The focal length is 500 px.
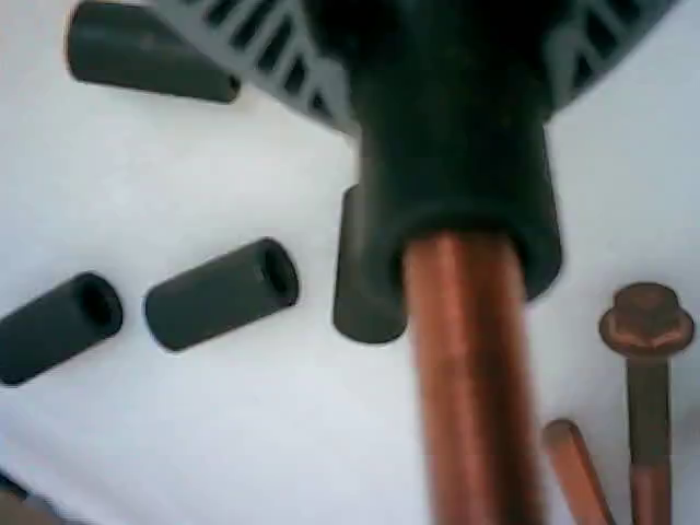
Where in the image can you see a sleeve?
(454, 186)

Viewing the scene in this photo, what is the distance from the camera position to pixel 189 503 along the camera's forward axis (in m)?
0.21
